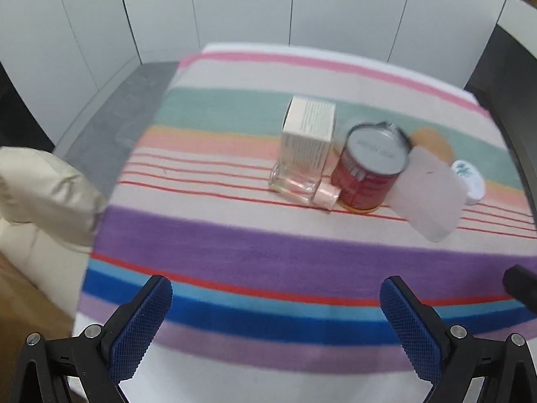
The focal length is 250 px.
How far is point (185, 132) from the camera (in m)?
0.264
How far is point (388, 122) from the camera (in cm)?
26.6
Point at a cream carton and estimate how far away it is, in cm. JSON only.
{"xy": [309, 135], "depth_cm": 19.8}
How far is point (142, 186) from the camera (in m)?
0.227
